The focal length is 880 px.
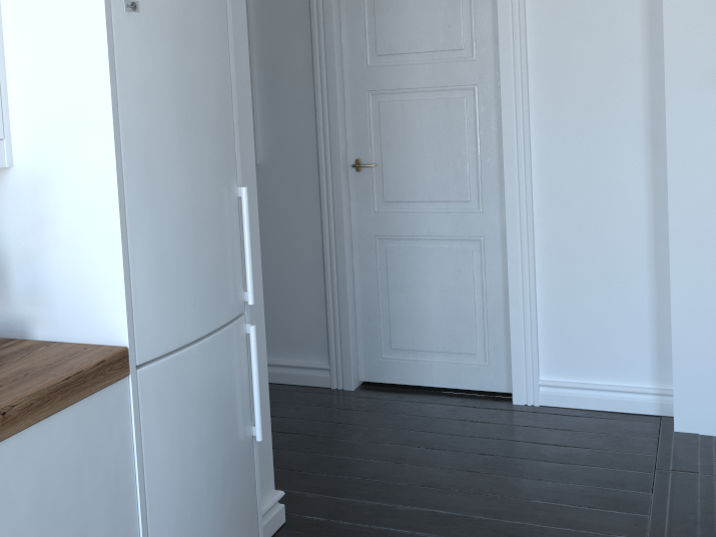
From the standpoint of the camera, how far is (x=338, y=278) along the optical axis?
14.5 feet

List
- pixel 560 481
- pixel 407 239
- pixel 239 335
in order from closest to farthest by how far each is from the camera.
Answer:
pixel 239 335
pixel 560 481
pixel 407 239

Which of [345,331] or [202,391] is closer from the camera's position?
[202,391]

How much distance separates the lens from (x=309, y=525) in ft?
10.4

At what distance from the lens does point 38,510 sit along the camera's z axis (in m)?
1.94

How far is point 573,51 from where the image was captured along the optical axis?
3.83 m

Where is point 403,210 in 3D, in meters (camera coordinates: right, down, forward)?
(0.22, -0.28, 4.33)

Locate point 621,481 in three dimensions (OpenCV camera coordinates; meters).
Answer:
(0.97, 0.77, 3.40)

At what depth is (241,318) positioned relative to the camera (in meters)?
2.73

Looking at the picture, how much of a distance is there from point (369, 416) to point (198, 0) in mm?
2327

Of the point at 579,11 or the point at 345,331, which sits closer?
the point at 579,11

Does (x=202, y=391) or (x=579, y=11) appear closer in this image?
(x=202, y=391)

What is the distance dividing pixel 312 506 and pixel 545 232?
1613mm

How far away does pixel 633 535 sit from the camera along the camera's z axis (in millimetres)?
3011

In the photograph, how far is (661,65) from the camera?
3719 mm

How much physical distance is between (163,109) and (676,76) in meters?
2.22

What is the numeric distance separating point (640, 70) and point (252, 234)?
6.27 feet

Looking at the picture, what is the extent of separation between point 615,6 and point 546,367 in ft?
5.42

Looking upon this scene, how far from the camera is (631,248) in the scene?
12.9 ft

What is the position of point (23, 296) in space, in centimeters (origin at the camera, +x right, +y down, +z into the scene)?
(-87, 7, 230)

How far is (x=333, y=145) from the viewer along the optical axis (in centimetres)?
430

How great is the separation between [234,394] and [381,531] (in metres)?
0.79

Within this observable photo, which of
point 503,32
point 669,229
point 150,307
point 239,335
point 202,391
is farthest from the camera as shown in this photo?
point 503,32
